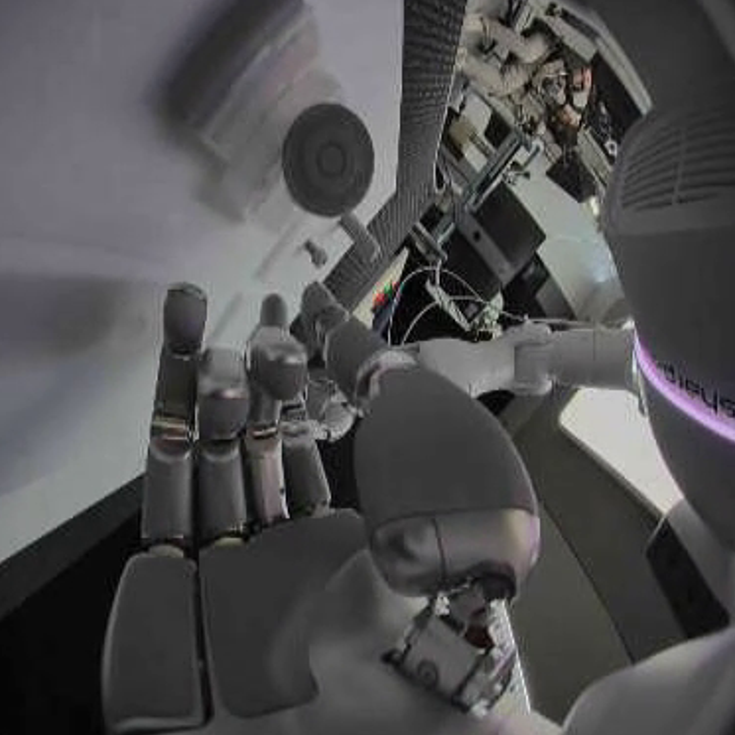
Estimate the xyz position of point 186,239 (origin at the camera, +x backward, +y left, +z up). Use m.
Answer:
(-0.104, 0.088, 0.051)

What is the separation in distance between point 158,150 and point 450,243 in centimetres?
130.1

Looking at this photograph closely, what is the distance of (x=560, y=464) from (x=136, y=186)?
283.0 cm

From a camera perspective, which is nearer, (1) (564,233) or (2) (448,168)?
(2) (448,168)

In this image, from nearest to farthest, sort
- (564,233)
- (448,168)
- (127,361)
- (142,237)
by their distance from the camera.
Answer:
1. (142,237)
2. (127,361)
3. (448,168)
4. (564,233)

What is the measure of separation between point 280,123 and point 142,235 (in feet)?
0.24

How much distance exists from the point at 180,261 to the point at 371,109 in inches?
5.92

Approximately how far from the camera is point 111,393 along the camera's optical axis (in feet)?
0.37

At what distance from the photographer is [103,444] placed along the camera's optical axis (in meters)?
0.13

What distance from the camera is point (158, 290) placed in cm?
10.8

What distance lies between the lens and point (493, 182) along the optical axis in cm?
108.4

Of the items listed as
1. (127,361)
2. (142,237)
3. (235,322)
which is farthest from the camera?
(235,322)

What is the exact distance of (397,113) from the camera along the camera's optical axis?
183 millimetres

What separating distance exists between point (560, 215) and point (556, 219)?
6.4 cm

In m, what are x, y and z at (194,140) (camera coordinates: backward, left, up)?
(-0.073, 0.065, 0.071)

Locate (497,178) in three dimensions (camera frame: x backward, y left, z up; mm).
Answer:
(-1070, -640, 710)

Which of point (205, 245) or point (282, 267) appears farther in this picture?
point (282, 267)

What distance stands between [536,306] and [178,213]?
3.15 m

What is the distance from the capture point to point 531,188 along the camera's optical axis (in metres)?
2.29

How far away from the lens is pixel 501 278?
1136 mm

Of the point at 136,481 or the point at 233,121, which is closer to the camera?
the point at 233,121

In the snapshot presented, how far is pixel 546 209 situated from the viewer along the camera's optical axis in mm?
2320

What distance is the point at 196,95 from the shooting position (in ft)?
0.18
